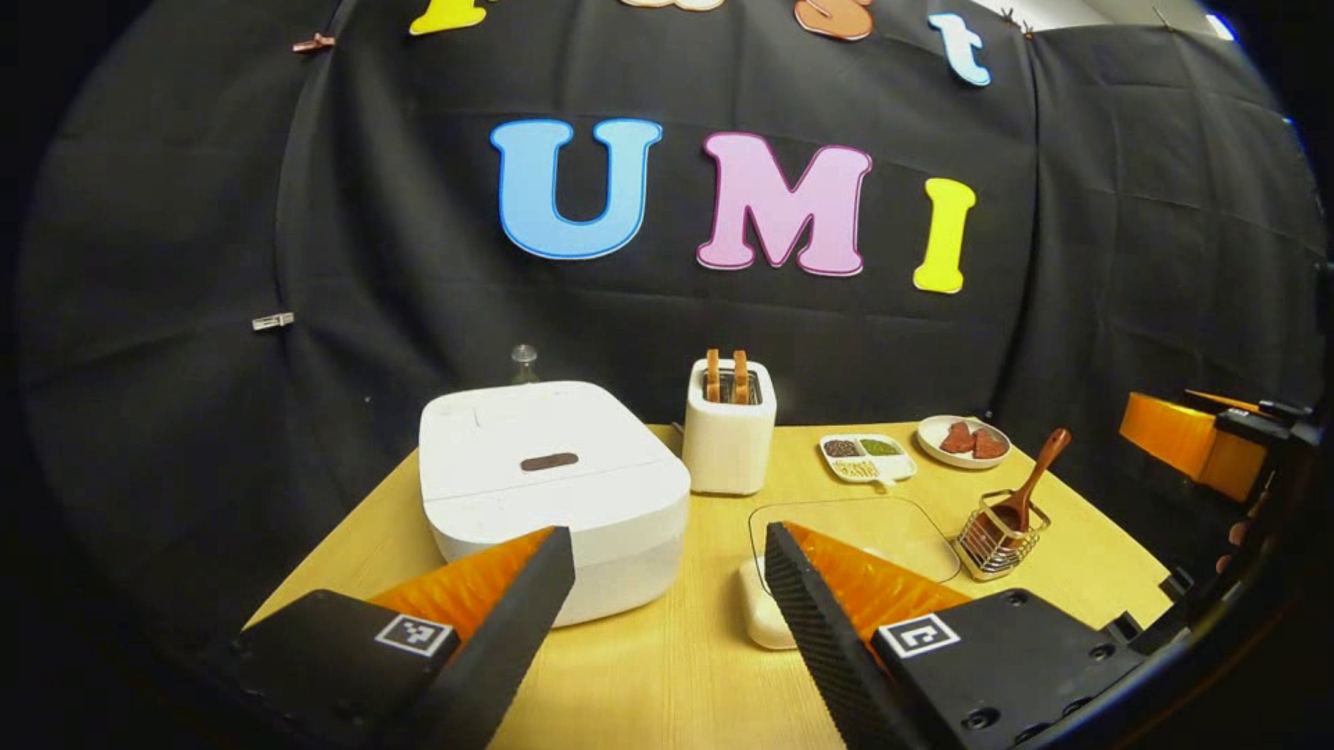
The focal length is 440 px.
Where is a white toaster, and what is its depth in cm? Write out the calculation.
Location: (731, 431)
Opposite edges: (684, 418), (773, 428)
Size in the image = √((773 − 684)² + (428 − 418)²) = 90 px
Actual size ≈ 12.2 cm
Depth = focal length × actual size / size in the image = 440 × 12.2 / 90 = 59.6 cm
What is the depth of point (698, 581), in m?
0.424
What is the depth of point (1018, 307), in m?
0.794
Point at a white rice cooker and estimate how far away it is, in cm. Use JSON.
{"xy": [552, 503], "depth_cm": 29.6}
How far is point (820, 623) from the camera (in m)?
0.080
